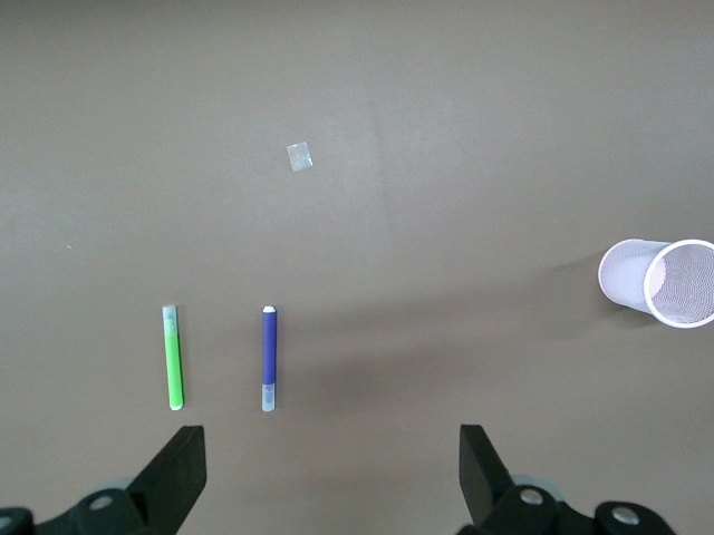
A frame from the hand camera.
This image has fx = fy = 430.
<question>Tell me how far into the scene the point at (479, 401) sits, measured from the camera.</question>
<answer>541 millimetres</answer>
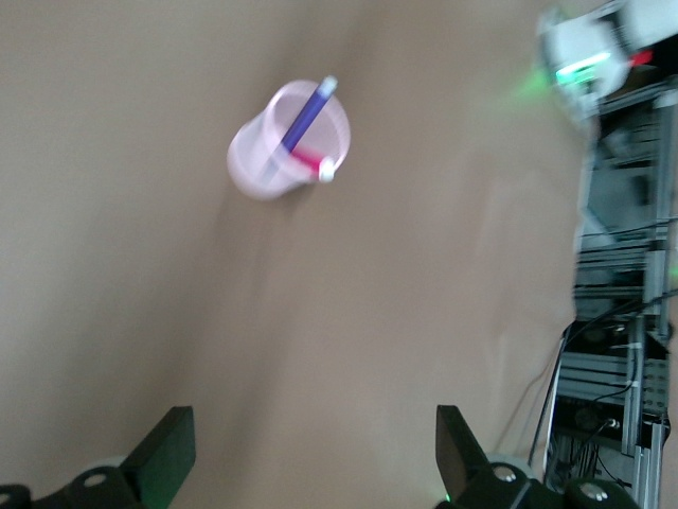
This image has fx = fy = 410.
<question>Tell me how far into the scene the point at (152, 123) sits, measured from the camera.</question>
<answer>401 millimetres</answer>
